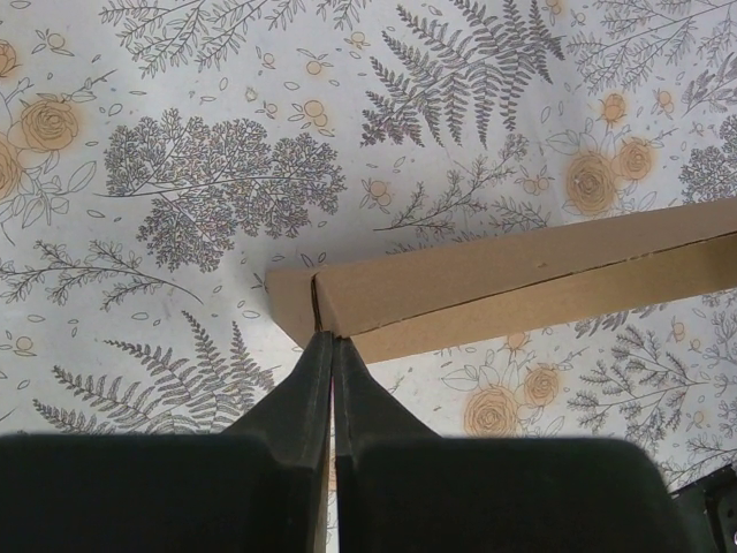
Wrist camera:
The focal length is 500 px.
Input: Along the viewing direction, how far away is the spot at pixel x=448, y=210, in inches? Roughly is fine.
Output: About 12 inches
Input: Report the depth value at the spot at pixel x=53, y=407. Report lengths in inches. Roughly is fine.
Output: About 10 inches
Input: What distance is the spot at pixel x=706, y=207 from the camera at, in inches? Roughly is fine.
Output: About 8 inches
Input: What's the distance to the spot at pixel x=281, y=320 from the camera position, in inches? Roughly is fine.
Output: About 11 inches
Input: Find the depth of the spot at pixel x=38, y=174. Report lengths in inches. Roughly is fine.
Output: About 10 inches
Input: how far is it the spot at pixel x=229, y=112 to the spot at pixel x=281, y=320
Report lengths in inches. Roughly is fine.
Output: About 5 inches
Input: What is the depth value of the spot at pixel x=229, y=112, in inches? Roughly is fine.
Output: About 11 inches
Input: The spot at pixel x=31, y=95 is how far from the camera, in inches? Roughly is fine.
Output: About 10 inches
